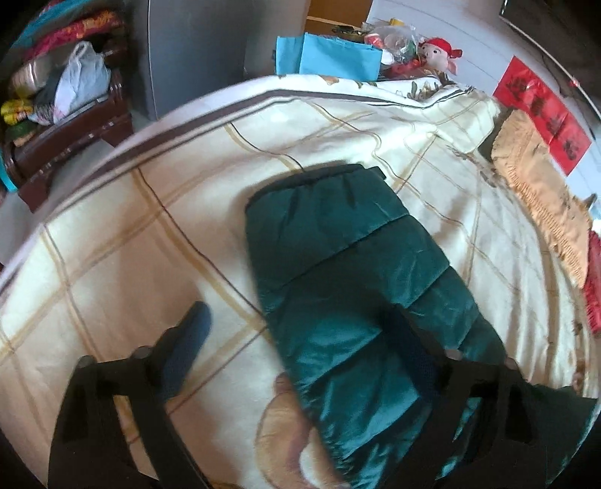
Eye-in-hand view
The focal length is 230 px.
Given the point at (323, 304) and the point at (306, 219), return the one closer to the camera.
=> The point at (323, 304)
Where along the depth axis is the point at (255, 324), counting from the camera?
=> ~104 mm
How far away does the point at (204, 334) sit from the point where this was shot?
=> ~91 mm
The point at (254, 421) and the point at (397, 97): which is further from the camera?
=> The point at (397, 97)
